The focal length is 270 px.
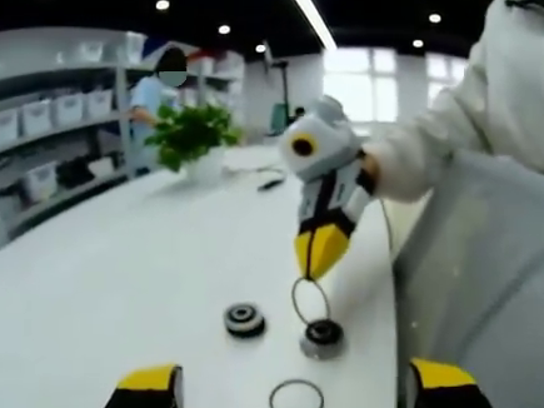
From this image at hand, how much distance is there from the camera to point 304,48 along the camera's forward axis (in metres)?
4.507

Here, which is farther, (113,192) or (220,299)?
(113,192)

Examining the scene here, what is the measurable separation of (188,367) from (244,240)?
0.889ft

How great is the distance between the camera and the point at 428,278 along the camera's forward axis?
10.28 inches

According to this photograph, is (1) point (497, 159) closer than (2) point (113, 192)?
Yes

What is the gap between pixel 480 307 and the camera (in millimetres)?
148

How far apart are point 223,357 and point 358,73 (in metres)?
5.112

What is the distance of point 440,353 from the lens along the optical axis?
171 mm

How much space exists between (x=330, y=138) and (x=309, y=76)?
5000mm

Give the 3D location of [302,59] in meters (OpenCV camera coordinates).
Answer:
(0.524, -2.820, 4.595)

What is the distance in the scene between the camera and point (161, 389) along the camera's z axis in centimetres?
7.4

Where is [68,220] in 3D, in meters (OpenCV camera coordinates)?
(-0.723, 0.028, 0.739)

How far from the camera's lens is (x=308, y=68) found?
4.606 meters

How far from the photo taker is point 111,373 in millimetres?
192

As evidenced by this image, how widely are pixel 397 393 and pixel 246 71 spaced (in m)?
5.429

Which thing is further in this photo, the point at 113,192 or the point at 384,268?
the point at 113,192

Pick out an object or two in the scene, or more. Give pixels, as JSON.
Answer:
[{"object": "loose ring", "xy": [273, 403]}, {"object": "held ring", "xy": [294, 299]}]

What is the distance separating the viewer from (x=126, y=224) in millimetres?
609
